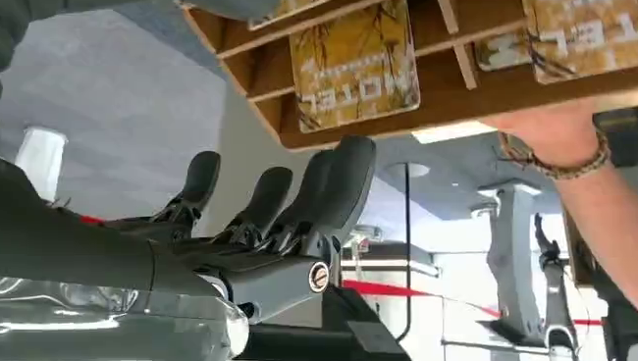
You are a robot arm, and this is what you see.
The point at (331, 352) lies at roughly 66.7 centimeters from the camera.
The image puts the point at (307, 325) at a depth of 69.6 centimeters.
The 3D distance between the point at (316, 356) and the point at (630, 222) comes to 43.6 centimeters.
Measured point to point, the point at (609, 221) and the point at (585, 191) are 5.1 centimeters apart.
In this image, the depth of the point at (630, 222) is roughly 44.7 centimeters.
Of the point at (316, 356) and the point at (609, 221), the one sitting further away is the point at (316, 356).
